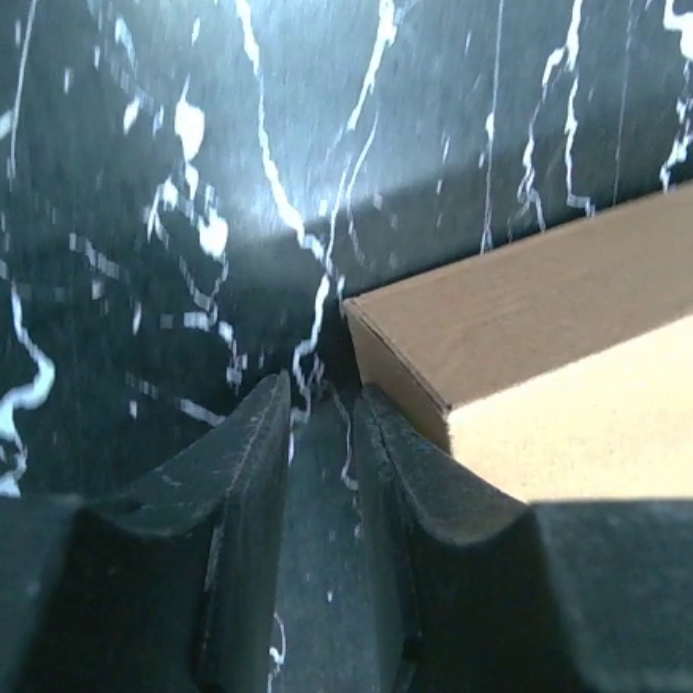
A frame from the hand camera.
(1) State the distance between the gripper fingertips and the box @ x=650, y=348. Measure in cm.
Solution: 7.2 cm.
